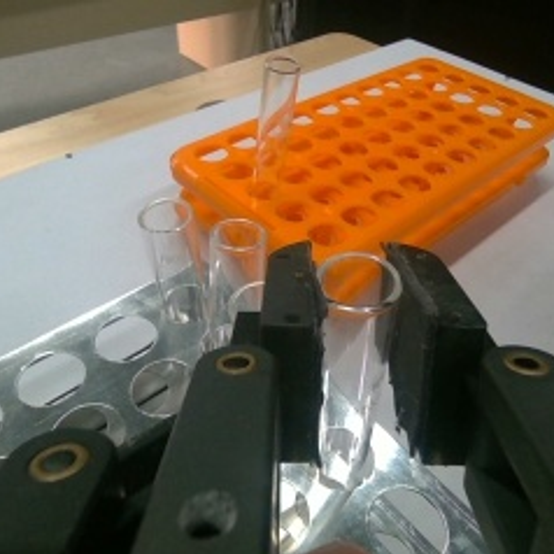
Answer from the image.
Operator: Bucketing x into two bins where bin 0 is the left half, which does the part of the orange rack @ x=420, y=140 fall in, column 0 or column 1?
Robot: column 1
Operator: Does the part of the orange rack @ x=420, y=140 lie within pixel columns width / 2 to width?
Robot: yes
